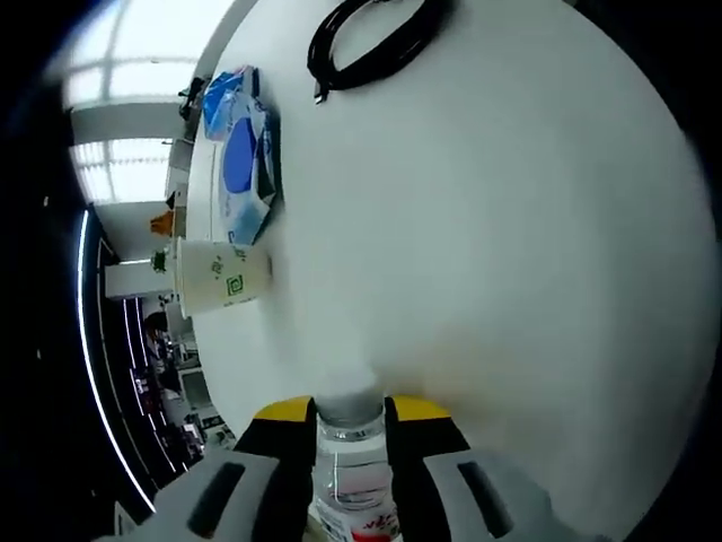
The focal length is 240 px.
distance from camera to pixel (397, 262)? Measure in centimetres.
=> 12.0 cm
Which is farther away in this picture, pixel (475, 312) or pixel (230, 360)?
=> Pixel (230, 360)
Where along the depth axis is pixel (249, 267), counting from the camera? Measure in centimetres.
=> 19.5 cm
between pixel (457, 417) and pixel (445, 421) which is further from camera
=> Pixel (457, 417)
